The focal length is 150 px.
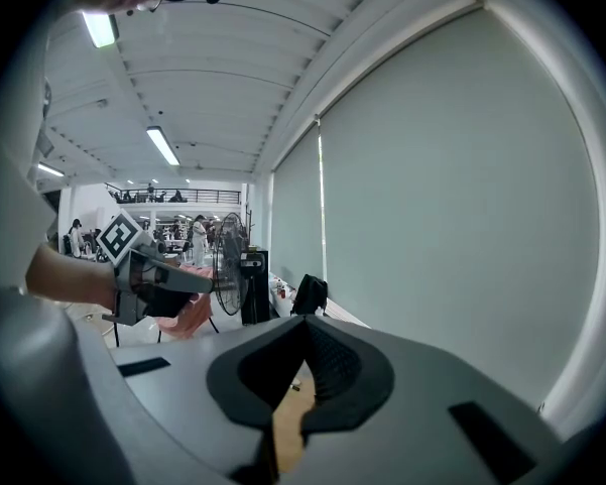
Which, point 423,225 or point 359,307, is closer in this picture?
point 423,225

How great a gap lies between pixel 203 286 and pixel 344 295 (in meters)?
1.24

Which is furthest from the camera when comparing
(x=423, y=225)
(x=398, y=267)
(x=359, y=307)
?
(x=359, y=307)

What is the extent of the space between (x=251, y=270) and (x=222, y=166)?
3.60 meters

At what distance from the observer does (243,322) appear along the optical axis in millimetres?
2039

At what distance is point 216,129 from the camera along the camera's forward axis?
2036 mm

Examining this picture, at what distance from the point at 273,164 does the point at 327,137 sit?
1771 mm

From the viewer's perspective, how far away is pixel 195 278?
0.663 ft

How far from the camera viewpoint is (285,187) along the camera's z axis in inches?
94.77

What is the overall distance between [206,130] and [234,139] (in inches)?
21.70

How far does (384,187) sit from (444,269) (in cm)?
60.6

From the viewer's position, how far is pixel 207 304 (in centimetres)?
156.1

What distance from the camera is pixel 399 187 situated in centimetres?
79.2

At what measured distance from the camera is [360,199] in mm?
1087

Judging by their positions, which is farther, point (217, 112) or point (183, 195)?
point (183, 195)

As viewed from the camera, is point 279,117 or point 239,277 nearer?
point 239,277

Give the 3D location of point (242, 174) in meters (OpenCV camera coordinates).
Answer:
(-1.694, -1.883, 3.915)

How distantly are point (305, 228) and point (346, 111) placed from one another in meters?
1.33

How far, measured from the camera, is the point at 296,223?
2.06 metres

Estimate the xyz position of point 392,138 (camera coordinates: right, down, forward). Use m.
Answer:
(0.576, -0.675, 0.786)

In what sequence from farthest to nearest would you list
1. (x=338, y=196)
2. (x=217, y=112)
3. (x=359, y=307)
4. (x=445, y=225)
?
(x=217, y=112) > (x=338, y=196) > (x=359, y=307) > (x=445, y=225)

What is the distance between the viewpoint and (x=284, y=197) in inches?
96.05

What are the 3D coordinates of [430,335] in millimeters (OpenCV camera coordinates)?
(675, 498, 593)
